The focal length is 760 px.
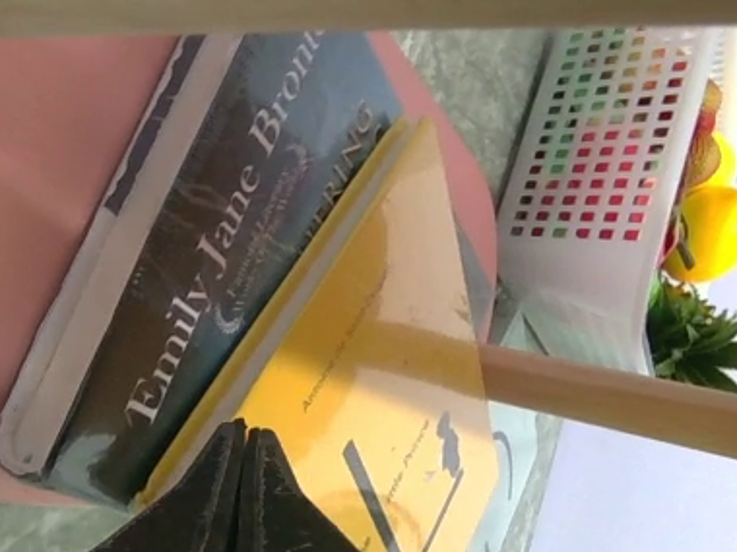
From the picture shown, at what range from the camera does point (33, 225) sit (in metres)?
0.161

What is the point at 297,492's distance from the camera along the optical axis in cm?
10.3

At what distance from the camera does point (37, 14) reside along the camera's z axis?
0.272 feet

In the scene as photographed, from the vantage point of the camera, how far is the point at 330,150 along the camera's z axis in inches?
8.85

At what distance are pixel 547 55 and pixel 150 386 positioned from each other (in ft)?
1.420

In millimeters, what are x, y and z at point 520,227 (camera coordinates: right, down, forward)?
(91, -28, 480)

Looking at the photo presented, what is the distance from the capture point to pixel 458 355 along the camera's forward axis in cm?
30.7

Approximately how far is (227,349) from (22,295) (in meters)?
0.055

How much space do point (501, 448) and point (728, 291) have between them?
1.370 feet

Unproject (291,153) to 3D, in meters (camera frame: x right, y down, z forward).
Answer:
(-0.021, -0.033, 0.208)

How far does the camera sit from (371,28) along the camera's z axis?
7.1 cm

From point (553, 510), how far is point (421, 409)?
0.623 m

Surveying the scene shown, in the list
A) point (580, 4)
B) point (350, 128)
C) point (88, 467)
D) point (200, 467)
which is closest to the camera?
point (580, 4)

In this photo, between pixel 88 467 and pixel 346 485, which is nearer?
pixel 88 467

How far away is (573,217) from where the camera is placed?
460 mm

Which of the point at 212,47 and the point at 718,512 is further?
the point at 718,512

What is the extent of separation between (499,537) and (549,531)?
1.076ft

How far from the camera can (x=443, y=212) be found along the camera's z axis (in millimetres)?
272

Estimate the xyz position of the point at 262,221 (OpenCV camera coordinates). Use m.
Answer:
(-0.028, -0.014, 0.201)

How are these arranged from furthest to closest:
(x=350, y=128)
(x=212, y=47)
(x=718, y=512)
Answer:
(x=718, y=512)
(x=350, y=128)
(x=212, y=47)

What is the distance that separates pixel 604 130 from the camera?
0.474 m

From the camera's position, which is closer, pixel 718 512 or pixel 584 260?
pixel 584 260

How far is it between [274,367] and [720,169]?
51.8 centimetres
